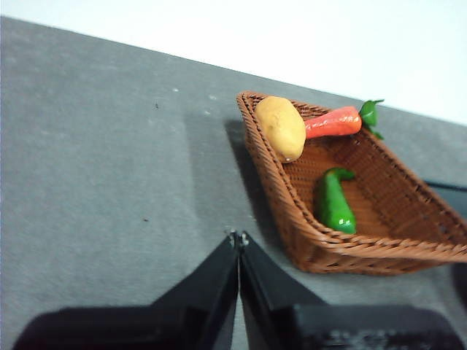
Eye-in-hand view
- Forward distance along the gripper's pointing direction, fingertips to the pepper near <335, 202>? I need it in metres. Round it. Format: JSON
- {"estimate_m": 0.18}
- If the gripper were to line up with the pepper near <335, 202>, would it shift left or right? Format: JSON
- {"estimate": "right"}
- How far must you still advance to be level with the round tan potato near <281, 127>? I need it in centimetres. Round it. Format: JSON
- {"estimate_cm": 27}
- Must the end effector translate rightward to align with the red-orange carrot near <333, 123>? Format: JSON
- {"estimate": true}
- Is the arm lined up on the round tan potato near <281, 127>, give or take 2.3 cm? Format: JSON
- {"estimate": false}
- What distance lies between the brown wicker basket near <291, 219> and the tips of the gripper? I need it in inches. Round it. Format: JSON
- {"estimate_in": 5}
